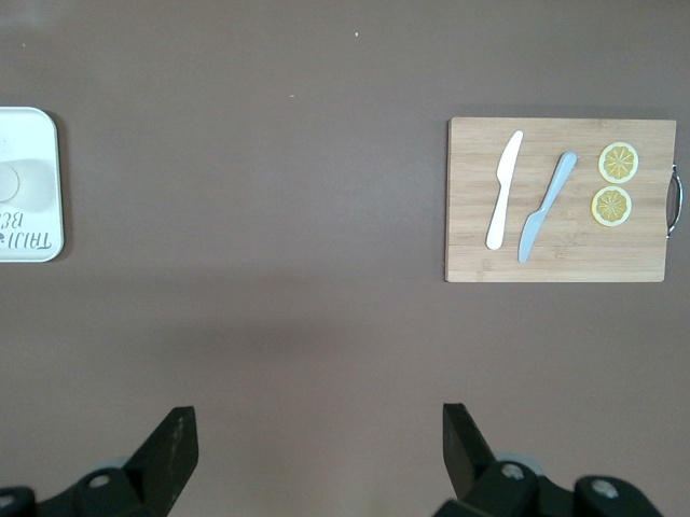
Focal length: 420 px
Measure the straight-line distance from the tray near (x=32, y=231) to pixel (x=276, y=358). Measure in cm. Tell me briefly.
Approximately 40.4 centimeters.
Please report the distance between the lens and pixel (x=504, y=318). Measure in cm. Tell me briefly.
About 63.4 centimeters.
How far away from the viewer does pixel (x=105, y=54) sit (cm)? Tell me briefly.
Looks like 58.8 centimeters.
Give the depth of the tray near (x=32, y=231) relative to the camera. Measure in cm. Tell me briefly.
Looks like 60.7 centimeters.
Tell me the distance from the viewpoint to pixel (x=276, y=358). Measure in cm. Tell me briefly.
63.4 centimeters from the camera.
